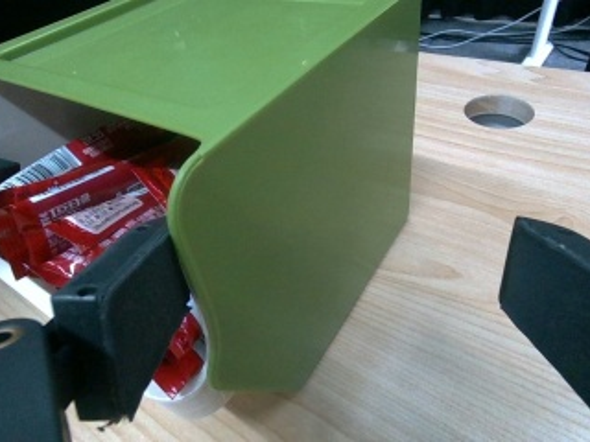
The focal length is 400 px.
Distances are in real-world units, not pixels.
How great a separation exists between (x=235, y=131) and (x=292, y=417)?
130mm

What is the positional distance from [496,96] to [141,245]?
0.335 meters

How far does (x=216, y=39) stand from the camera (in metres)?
0.138

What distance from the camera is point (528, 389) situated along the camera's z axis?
0.526 ft

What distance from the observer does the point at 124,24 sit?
0.170m

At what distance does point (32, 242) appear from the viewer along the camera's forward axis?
0.135m

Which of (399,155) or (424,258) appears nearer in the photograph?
(399,155)

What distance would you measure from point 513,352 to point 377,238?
0.078 meters

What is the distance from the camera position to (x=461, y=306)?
19.2cm

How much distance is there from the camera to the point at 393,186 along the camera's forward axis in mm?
194

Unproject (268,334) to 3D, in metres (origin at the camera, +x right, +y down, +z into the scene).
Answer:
(-0.009, 0.037, 0.130)

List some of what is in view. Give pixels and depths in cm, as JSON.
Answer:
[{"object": "bench", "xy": [487, 240], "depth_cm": 21.8}, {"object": "matte olive-green sleeve", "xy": [284, 166], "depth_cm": 10.9}]

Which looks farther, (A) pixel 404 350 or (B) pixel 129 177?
(A) pixel 404 350

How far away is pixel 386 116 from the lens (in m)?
0.160

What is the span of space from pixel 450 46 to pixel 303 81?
6.455ft

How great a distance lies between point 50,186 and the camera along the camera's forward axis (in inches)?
5.46

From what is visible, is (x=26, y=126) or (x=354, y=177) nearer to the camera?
(x=354, y=177)

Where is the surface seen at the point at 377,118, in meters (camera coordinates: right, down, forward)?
(0.032, -0.039, 0.153)
